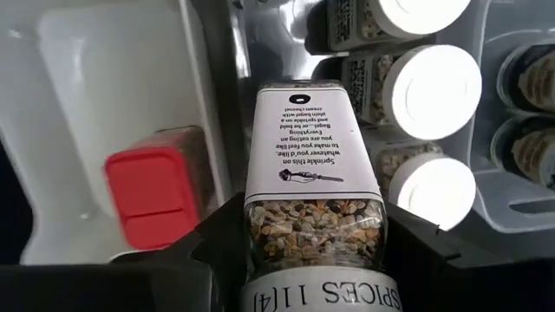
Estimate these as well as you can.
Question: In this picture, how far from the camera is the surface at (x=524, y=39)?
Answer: 23.7 cm

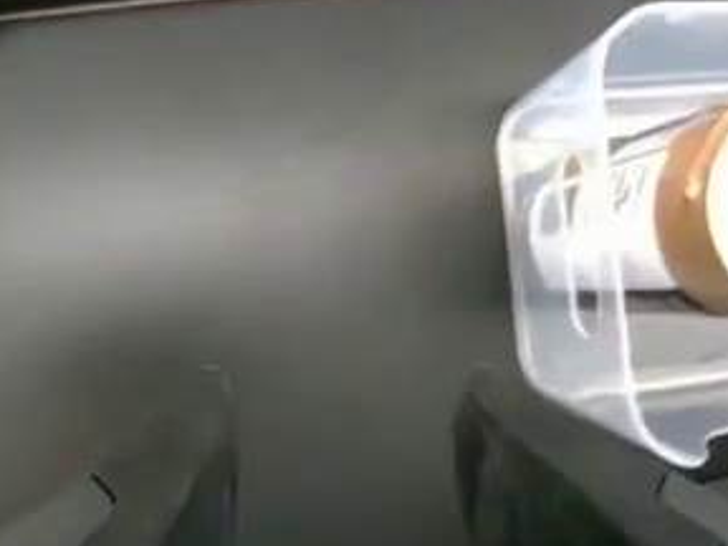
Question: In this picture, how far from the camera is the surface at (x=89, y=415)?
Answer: 28.1 cm

